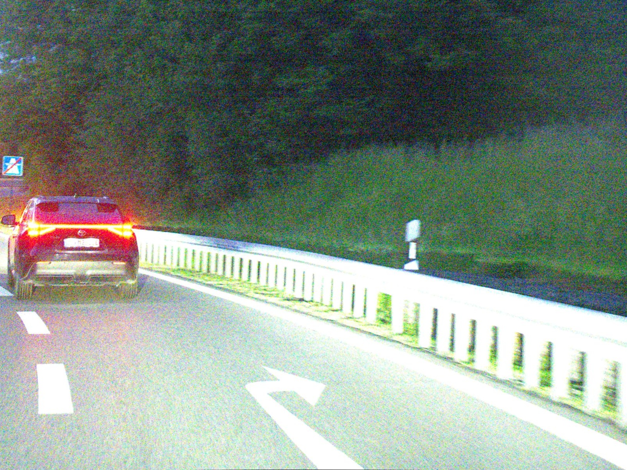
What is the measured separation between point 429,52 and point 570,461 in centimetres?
2403

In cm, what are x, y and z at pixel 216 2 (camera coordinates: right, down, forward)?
(-257, -609, 3544)

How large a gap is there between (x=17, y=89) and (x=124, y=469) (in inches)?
2239

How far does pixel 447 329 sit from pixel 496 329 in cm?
363

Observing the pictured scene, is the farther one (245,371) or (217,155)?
(217,155)

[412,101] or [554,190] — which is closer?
[554,190]

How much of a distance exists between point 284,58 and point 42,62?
3013 cm

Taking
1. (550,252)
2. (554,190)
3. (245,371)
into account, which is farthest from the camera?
(554,190)

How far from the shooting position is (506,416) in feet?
32.1

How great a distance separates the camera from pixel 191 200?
1610 inches

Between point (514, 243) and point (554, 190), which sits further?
point (554, 190)

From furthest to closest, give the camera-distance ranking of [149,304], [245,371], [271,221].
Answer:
[271,221] → [149,304] → [245,371]

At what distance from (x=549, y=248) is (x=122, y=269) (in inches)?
262

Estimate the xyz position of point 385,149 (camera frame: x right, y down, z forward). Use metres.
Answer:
(1.82, -2.17, 34.15)

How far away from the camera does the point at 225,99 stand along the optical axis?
3710 cm

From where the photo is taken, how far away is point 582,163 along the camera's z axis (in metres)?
19.2

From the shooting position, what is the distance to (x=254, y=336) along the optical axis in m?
15.6

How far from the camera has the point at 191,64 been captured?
125 feet

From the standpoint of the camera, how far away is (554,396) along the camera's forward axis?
10.6 m

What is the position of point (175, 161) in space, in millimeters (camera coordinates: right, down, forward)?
(-4234, -2234, 41164)

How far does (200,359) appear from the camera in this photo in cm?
1334

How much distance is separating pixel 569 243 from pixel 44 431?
24.7 feet

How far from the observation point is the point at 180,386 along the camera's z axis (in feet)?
37.2
